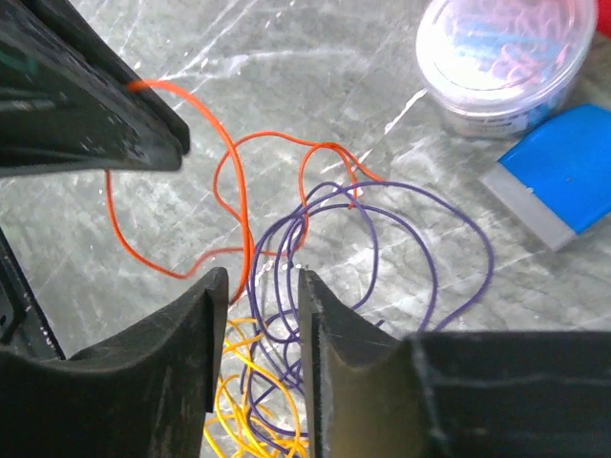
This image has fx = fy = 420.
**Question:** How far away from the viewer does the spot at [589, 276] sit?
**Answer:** 18 cm.

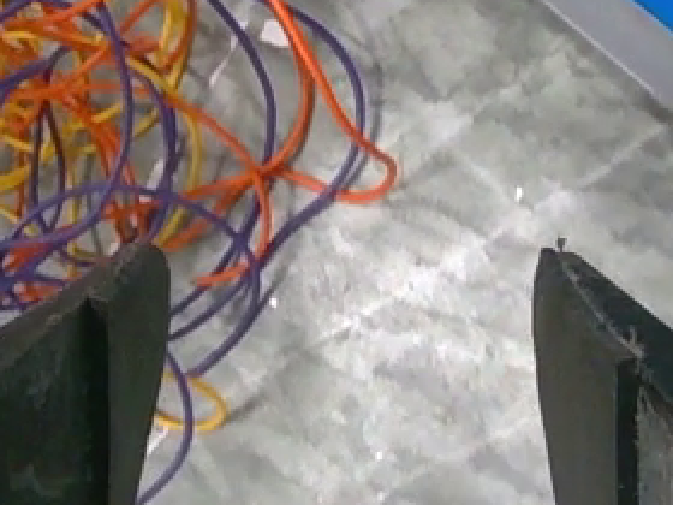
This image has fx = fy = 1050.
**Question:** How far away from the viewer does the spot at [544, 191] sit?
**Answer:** 20 cm.

